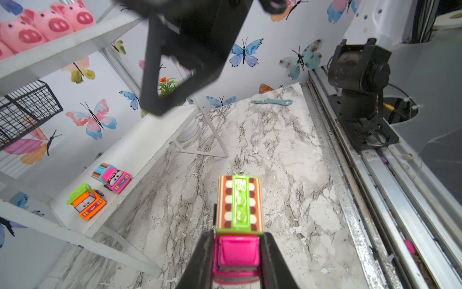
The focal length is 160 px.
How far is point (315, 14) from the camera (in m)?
0.520
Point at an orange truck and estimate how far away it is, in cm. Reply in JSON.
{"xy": [85, 199], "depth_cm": 22.0}
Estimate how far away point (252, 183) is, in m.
0.088
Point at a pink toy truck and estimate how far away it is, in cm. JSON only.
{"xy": [116, 179], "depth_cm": 23.7}
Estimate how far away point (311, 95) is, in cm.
52.9
